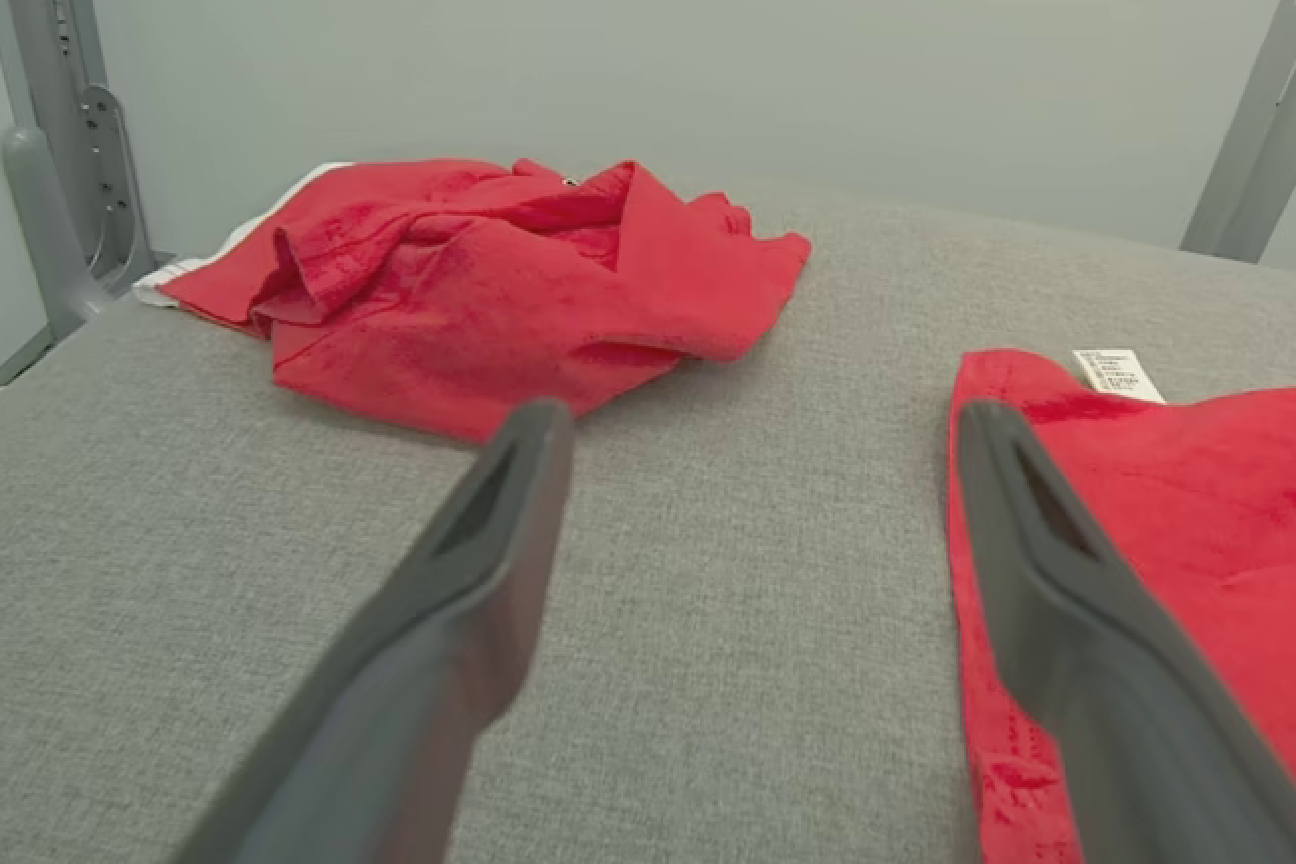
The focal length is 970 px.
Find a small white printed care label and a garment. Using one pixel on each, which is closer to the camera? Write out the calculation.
Small white printed care label: pixel (1114, 374), depth ~ 36.3 cm
Garment: pixel (456, 285), depth ~ 28.6 cm
Compare the depths: 28.6 < 36.3
Answer: garment
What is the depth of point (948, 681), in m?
0.25
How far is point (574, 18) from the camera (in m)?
0.79
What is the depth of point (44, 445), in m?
0.30
